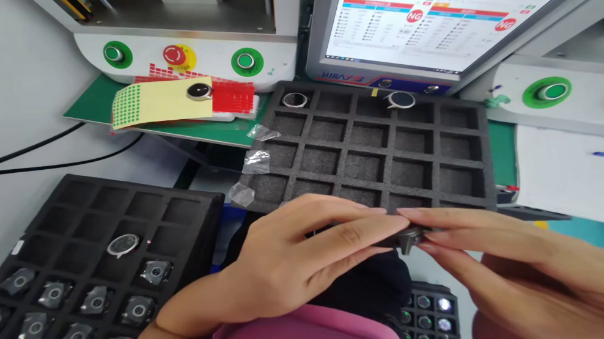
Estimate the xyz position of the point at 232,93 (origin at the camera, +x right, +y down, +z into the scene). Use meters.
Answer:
(-0.129, -0.185, 0.342)

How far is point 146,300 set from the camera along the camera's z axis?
0.296m

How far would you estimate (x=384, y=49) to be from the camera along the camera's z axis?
30.8 centimetres

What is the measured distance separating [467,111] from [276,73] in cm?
34.9

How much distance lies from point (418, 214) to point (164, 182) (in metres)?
0.890

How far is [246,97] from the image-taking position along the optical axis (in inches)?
13.46

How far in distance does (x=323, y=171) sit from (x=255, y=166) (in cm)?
10.8

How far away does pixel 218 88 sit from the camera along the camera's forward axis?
343 mm

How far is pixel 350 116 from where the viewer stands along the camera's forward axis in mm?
332

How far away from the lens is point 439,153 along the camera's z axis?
1.051 feet

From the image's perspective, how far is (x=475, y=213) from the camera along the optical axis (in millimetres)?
122

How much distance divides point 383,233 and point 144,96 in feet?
1.496

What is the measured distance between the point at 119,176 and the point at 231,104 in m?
0.536

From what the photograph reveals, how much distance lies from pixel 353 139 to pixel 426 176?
13.3 centimetres

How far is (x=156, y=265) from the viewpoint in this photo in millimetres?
310

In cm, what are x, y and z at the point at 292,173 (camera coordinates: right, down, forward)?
(-1.5, 0.7, 28.9)

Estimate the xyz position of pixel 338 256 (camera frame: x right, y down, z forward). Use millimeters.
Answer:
(17, 58, 101)

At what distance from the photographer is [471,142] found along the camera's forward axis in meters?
0.351
